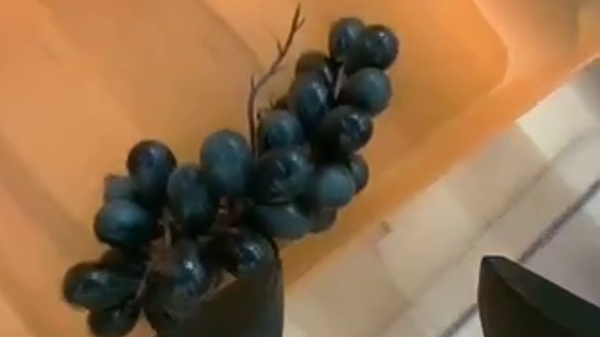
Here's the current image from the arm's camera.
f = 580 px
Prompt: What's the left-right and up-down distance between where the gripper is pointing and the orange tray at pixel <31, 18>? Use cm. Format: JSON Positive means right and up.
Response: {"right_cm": -13.8, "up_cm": 3.9}

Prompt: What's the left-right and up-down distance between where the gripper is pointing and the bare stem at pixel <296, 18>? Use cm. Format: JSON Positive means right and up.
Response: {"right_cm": -2.9, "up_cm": 3.8}

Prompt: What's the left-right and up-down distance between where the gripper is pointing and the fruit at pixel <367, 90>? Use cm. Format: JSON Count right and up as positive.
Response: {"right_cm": -0.1, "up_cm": 1.7}

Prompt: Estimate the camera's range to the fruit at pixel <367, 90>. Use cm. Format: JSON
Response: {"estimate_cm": 20.6}

